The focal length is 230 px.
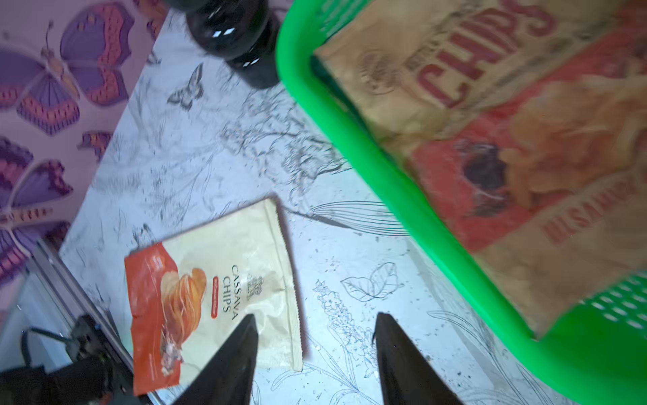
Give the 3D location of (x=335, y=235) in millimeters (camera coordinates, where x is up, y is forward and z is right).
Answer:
(-42, 283, 22)

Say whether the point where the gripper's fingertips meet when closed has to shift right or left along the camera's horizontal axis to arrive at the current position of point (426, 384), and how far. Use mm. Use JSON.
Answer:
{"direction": "right", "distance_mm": 29}

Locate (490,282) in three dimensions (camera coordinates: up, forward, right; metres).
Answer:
(-0.052, 0.151, 0.115)

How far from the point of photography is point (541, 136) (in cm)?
16.5

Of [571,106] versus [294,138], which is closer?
[571,106]

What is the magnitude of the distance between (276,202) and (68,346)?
18.01 inches

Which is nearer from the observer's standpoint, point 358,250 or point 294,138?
point 358,250

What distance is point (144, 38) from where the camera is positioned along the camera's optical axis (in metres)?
0.466

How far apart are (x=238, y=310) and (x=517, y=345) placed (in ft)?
0.915

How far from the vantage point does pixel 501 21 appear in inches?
7.33

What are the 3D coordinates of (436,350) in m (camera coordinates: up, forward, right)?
(-0.147, 0.236, 0.124)

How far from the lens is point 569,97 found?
16.5cm

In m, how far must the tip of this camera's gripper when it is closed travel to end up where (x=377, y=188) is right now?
0.108

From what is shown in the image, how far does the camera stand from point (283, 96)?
32.6 cm

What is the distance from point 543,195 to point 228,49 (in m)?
0.315

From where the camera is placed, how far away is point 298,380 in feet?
0.917

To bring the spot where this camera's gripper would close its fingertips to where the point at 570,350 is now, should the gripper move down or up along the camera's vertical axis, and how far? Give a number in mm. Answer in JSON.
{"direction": "down", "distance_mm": 37}

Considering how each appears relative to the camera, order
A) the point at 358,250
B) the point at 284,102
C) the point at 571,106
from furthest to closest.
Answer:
1. the point at 284,102
2. the point at 358,250
3. the point at 571,106

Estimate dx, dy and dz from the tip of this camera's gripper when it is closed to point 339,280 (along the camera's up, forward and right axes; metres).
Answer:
(-0.042, 0.181, 0.025)

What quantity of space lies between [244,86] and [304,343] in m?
0.349

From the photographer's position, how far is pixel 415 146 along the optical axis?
0.200m

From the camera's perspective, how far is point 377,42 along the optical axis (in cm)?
22.0

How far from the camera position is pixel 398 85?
212 mm

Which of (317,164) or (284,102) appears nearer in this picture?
(317,164)

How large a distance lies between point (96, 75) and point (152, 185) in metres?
0.250

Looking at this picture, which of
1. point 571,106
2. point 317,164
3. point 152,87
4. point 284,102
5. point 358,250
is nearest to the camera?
point 571,106

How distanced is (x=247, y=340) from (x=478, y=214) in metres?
0.168
